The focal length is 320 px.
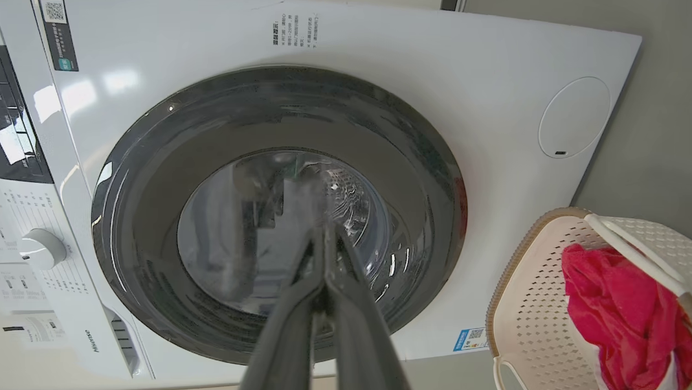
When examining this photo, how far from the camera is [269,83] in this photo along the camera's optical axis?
1.018 feet

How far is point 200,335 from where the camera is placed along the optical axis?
0.472 metres

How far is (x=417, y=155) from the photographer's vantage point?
386 mm

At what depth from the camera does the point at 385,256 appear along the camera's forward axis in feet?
1.469

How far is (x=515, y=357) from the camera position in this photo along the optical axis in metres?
0.507

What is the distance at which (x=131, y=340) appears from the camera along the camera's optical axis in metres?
0.506

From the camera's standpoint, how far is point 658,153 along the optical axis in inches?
16.34

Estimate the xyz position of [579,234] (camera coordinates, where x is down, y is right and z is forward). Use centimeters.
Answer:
(5.2, 31.0, 43.5)

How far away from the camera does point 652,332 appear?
33.0 cm

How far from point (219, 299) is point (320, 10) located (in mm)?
420

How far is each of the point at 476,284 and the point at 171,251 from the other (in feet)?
1.544

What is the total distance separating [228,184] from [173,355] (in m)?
0.370

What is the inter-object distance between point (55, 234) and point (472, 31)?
1.956 feet

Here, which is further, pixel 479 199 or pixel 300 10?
pixel 479 199

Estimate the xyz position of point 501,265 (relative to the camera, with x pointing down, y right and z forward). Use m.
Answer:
(0.116, 0.255, 0.534)

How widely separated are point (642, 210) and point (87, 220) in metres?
0.737

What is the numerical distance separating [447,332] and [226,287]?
390 millimetres

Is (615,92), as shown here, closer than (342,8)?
No

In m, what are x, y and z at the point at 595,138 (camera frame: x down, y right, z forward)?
(-0.082, 0.362, 0.478)

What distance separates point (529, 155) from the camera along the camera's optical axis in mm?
469

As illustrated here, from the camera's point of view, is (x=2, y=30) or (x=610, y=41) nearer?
(x=2, y=30)
